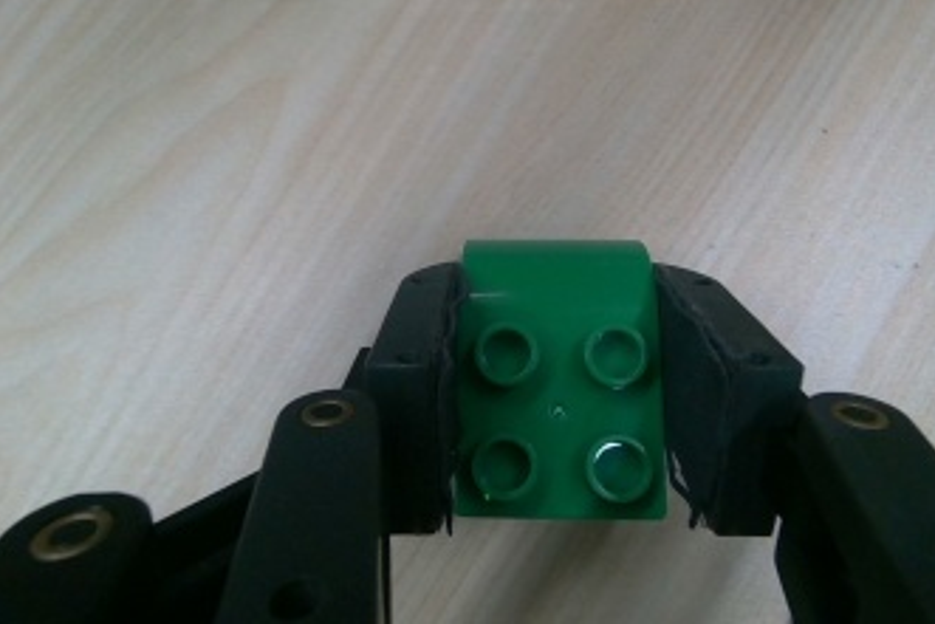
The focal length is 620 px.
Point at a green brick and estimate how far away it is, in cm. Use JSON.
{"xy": [557, 354], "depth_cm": 8.6}
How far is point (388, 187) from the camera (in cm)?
12.8
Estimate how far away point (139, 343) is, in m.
0.12
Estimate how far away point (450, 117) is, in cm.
13.1
